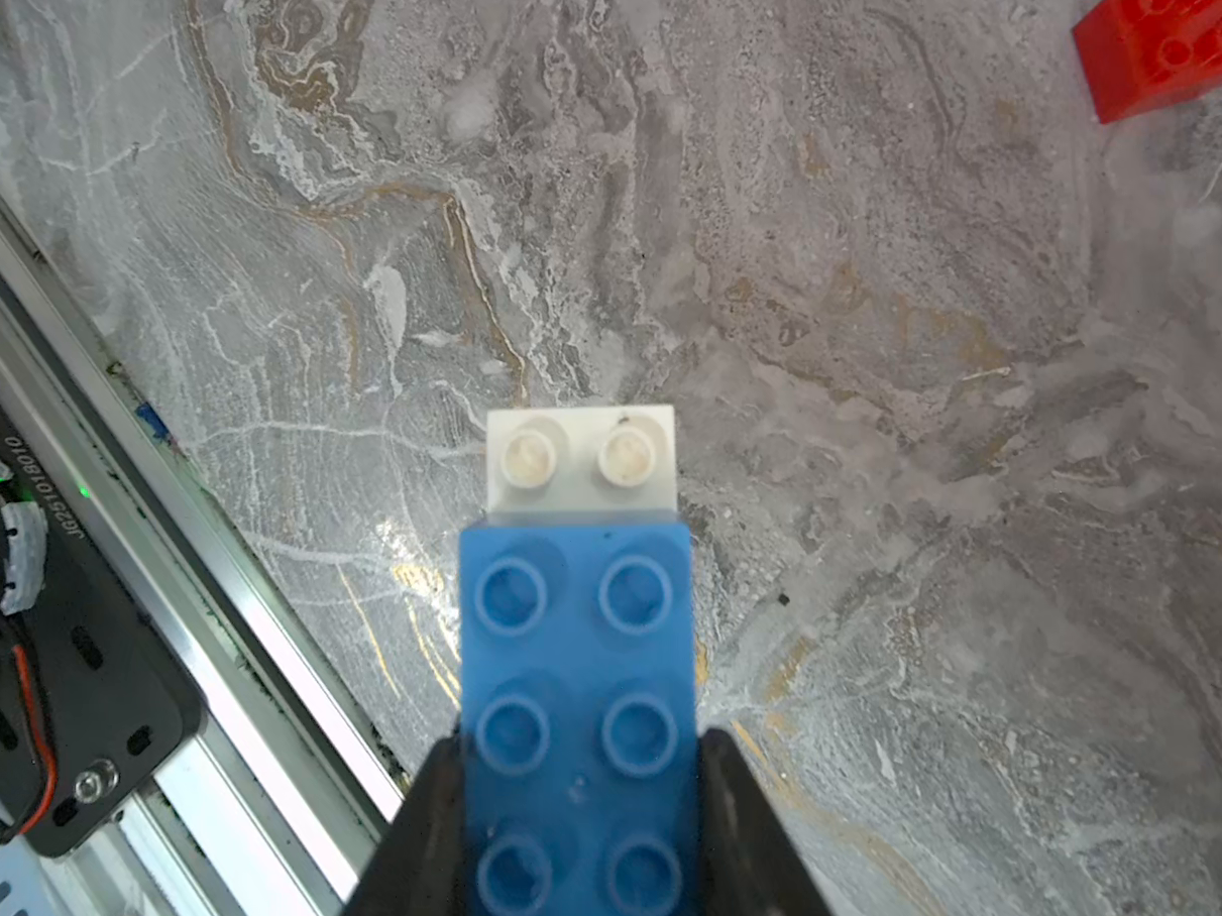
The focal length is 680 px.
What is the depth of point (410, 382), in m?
0.233
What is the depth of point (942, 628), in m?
0.212
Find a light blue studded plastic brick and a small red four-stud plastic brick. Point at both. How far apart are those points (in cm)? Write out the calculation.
Light blue studded plastic brick: at (580, 728), depth ≈ 8.3 cm
Small red four-stud plastic brick: at (1165, 38), depth ≈ 19.6 cm
Offset in the image plane ≈ 21.6 cm
Depth offset = 19.6 - 8.3 = 11.3 cm
Total distance = √(offset in the image plane² + depth offset²) = √(21.6² + 11.3²) = 24.4 cm
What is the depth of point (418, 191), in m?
0.237
